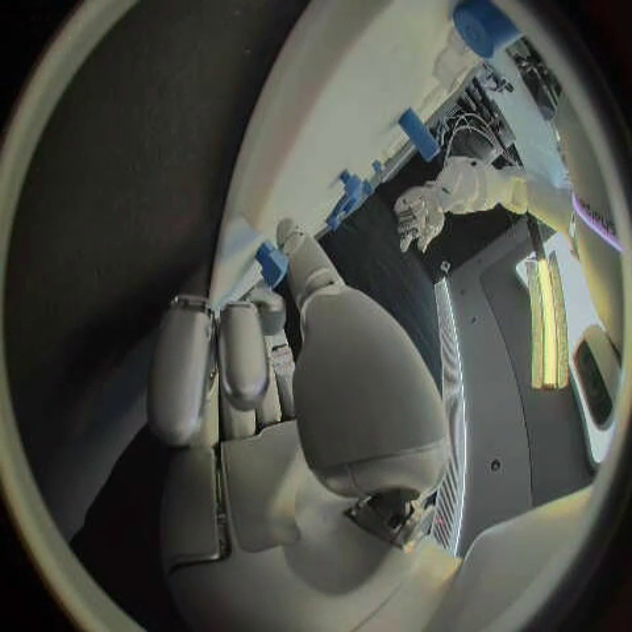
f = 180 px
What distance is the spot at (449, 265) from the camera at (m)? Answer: 2.314 m.
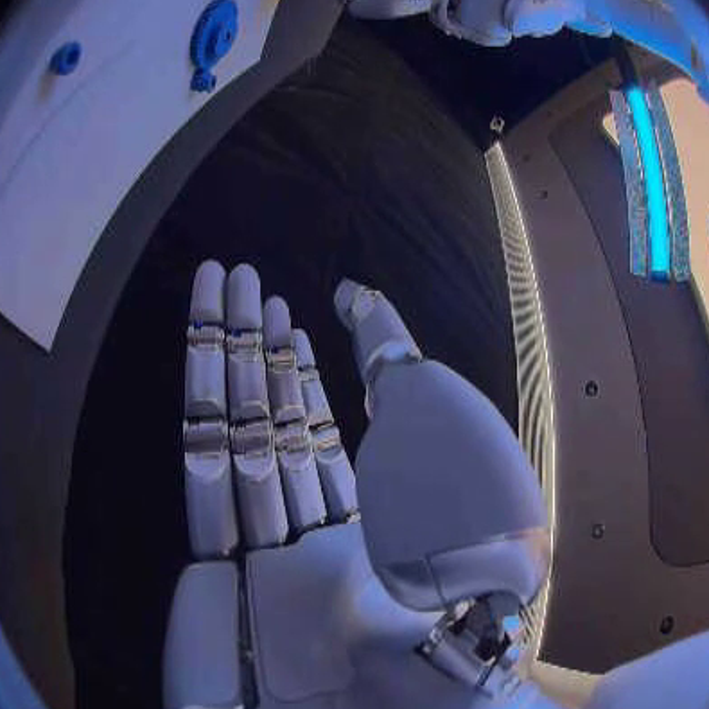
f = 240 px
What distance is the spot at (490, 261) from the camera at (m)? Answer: 1.377 m.
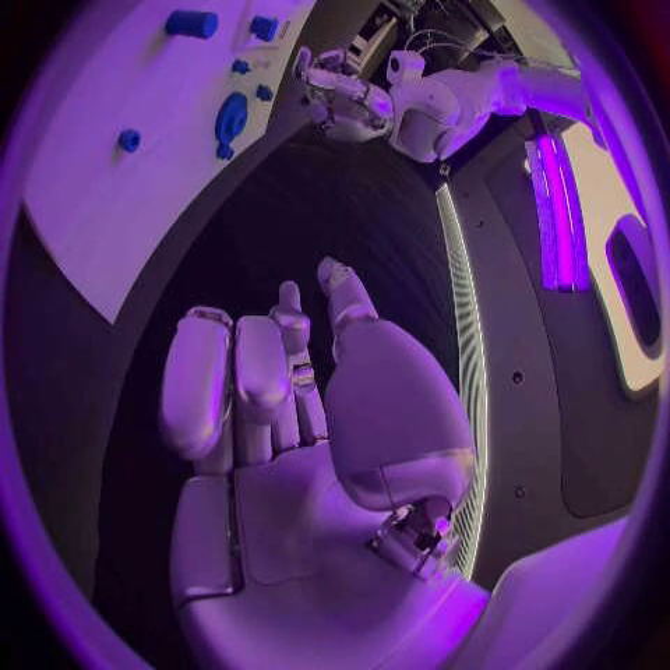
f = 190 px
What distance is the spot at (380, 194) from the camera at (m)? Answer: 1.253 m.
